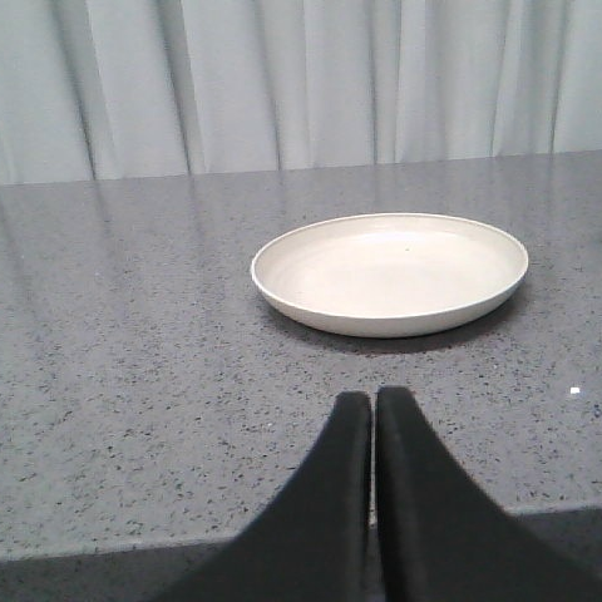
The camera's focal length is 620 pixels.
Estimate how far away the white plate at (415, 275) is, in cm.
42.8
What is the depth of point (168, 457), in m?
0.300
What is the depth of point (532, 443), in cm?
29.6
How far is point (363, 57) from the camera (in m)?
0.798
